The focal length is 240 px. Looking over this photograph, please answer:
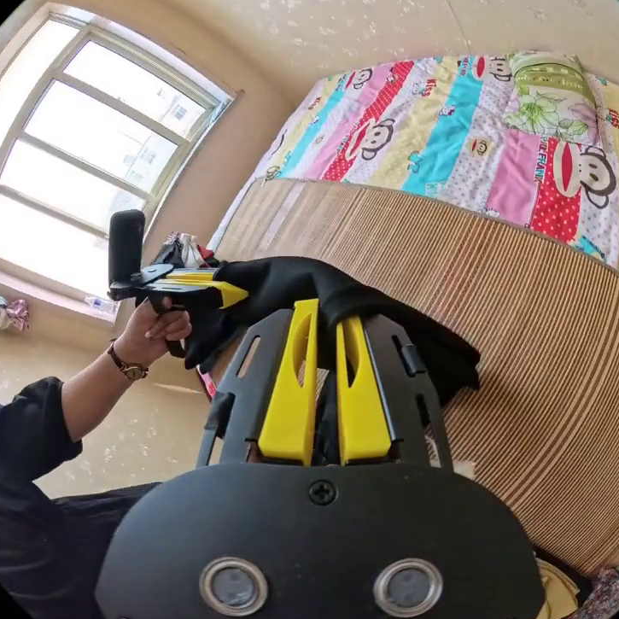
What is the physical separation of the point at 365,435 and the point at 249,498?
3.6 cm

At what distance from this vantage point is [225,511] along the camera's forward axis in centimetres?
4.0

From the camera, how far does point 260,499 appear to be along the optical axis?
0.141 feet

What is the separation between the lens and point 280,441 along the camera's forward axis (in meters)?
0.061

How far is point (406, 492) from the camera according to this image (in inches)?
1.67

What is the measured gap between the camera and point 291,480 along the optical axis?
0.047m

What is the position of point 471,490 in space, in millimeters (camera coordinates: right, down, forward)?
(39, 44, 40)

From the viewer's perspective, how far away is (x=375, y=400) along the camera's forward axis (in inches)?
2.85

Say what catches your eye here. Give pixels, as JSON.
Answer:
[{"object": "striped cartoon quilt", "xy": [510, 137]}]

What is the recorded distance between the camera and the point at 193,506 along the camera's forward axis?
4.0 centimetres

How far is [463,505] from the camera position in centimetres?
3.7

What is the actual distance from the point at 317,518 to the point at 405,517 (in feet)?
0.063

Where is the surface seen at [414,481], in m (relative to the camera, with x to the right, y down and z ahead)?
(0.024, 0.040, 0.044)
